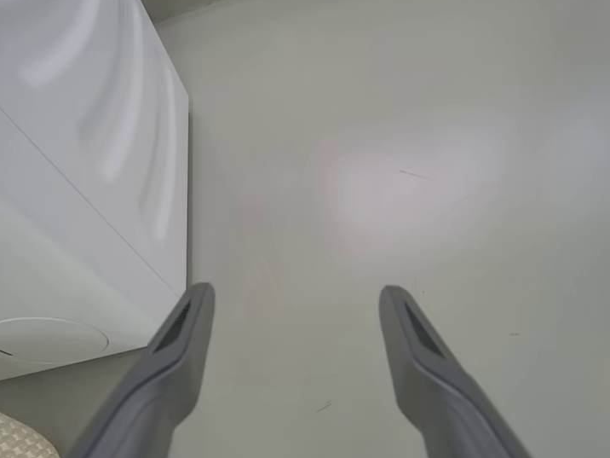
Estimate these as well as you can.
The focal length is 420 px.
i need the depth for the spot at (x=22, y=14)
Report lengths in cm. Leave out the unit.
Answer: 27.7
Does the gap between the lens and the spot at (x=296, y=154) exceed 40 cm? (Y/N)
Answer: Y
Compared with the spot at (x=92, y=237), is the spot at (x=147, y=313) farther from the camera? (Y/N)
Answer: Y
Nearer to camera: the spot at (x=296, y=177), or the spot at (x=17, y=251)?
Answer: spot at (x=17, y=251)
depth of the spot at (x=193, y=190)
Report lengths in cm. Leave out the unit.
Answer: 54.5
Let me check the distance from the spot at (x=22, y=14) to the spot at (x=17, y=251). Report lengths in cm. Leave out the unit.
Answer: 16.6
